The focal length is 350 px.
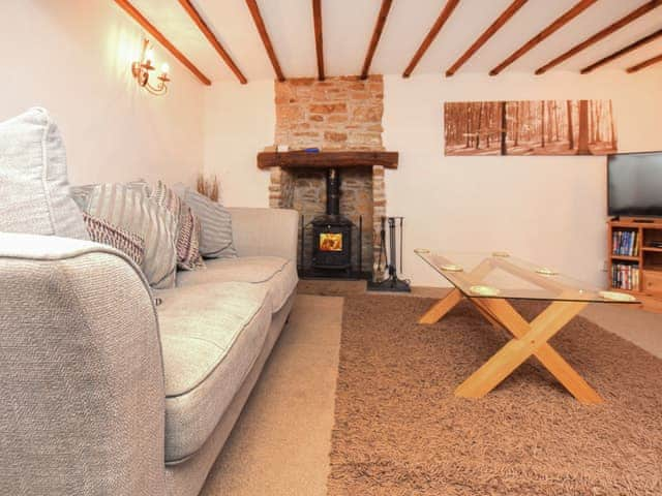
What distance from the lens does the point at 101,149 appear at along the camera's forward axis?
7.86 feet

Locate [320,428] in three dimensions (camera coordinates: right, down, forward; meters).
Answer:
(-0.04, 0.65, 1.25)

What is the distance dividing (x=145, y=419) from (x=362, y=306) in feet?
7.84

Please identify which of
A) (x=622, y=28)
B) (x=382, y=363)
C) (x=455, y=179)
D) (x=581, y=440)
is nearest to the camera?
(x=581, y=440)

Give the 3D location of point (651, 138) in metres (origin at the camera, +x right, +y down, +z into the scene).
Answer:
(3.37, -1.15, 3.64)

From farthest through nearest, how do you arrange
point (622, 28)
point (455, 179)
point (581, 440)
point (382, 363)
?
point (455, 179)
point (622, 28)
point (382, 363)
point (581, 440)

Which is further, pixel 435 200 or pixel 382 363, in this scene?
pixel 435 200

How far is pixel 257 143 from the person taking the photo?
13.3 feet

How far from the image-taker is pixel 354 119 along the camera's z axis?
3.96 m

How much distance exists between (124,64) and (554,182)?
4176mm

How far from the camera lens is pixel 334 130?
4023 mm

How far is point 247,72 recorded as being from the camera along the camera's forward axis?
3746mm

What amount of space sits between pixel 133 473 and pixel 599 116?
4777 mm

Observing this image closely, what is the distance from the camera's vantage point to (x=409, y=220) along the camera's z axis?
12.8ft

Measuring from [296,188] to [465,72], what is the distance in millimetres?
2317

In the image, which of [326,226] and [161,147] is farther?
[326,226]

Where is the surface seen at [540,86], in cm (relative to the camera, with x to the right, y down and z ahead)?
(225, -174, 372)

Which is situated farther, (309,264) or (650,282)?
(309,264)

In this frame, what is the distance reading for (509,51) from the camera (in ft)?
10.7

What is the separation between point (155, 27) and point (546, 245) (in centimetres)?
428

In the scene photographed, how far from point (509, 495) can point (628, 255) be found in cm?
325

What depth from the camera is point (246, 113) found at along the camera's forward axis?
404 centimetres

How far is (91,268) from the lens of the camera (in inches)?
17.1
